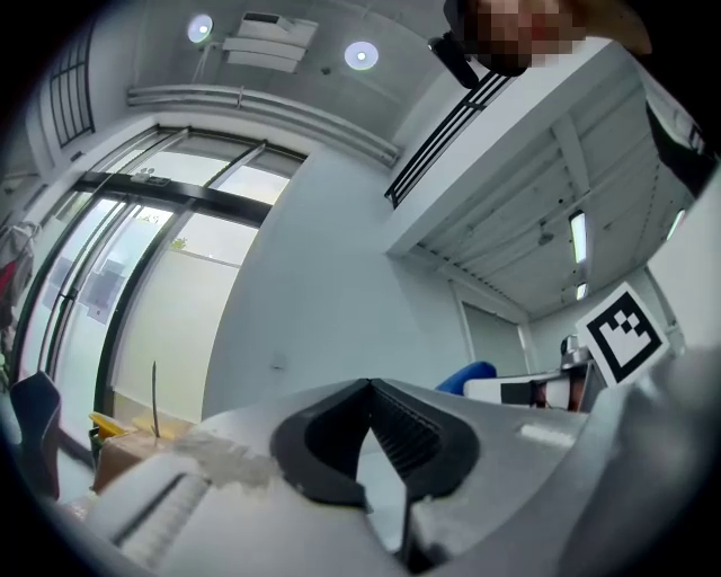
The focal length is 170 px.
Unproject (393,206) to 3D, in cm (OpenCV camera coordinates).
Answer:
(35.7, -115.2, 208.5)

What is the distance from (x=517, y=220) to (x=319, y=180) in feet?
7.43

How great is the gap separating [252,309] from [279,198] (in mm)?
1027

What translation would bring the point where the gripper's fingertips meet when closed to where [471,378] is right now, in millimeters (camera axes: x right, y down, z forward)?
(117, 47, 63)

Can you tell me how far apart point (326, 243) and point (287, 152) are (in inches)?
96.59

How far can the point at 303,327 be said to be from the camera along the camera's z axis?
1.00m

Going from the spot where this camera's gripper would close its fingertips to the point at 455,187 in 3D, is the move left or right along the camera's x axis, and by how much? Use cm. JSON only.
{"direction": "right", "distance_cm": 65.4}

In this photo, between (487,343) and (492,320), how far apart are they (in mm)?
674

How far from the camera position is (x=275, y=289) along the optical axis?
1010mm

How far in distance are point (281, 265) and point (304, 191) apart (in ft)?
3.17

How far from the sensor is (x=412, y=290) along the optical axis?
1.64 meters

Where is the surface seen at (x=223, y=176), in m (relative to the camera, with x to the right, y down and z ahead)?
(-1.663, -1.375, 1.402)

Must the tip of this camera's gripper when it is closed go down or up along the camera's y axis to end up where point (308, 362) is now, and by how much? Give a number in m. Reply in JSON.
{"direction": "down", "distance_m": 0.343}

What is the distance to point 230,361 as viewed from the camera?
0.72m

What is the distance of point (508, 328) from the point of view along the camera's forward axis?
120.92 inches

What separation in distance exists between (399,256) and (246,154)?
2.53 m

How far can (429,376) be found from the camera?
1290 mm

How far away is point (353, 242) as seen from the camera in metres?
1.52

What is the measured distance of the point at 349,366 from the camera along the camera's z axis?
1.03 meters

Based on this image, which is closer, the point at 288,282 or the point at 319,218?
the point at 288,282

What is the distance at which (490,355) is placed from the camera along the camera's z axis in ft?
7.39

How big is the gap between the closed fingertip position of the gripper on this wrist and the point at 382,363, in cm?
112.9

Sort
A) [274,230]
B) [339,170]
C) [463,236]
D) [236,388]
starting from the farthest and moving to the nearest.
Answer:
[339,170] → [463,236] → [274,230] → [236,388]

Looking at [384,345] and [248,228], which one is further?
[248,228]

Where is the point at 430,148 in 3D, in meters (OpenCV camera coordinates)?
(0.766, -1.746, 1.597)

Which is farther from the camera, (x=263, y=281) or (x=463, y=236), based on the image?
(x=463, y=236)

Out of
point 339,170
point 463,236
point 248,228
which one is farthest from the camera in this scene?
point 339,170
